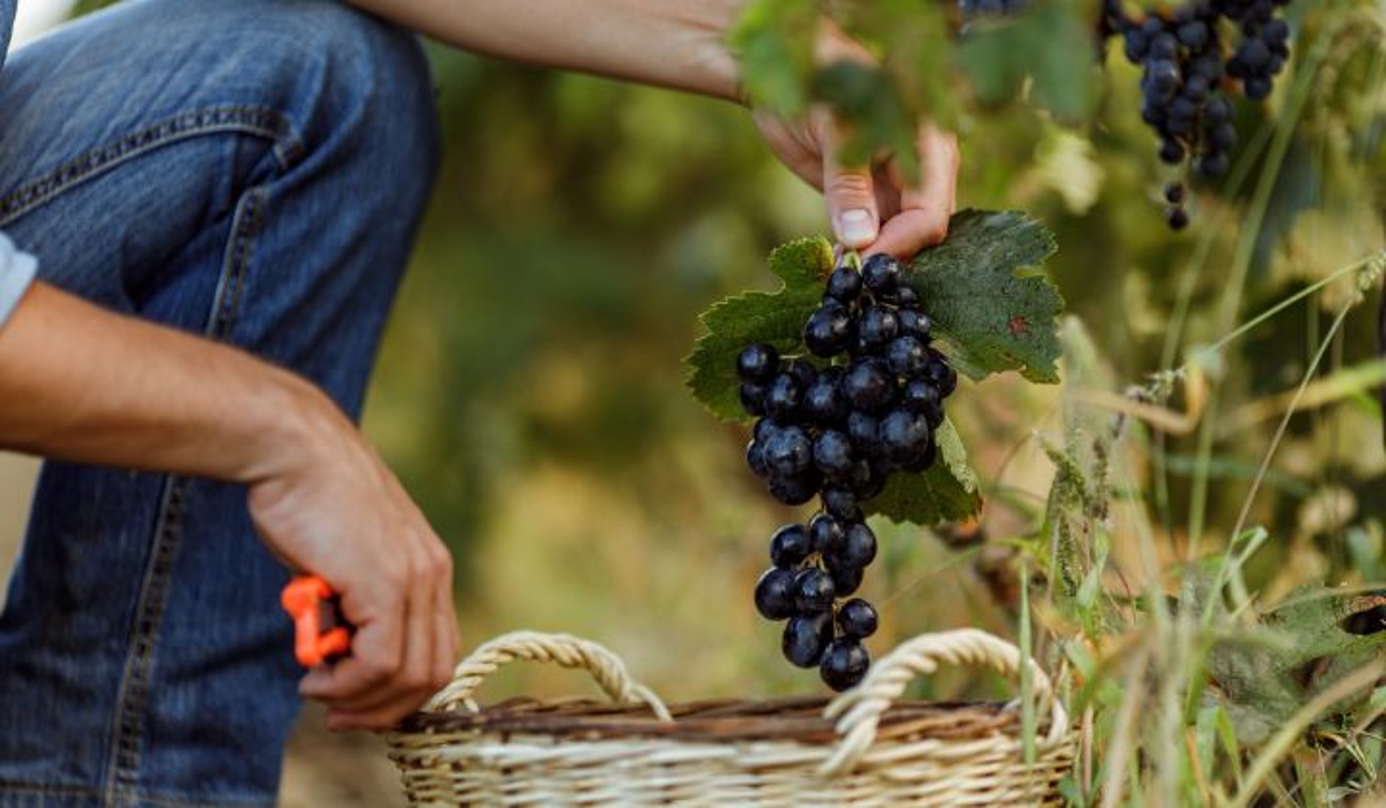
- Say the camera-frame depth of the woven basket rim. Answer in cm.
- ~94.1 centimetres
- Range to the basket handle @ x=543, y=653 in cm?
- ~107.1 centimetres
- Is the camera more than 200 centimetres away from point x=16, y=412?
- no
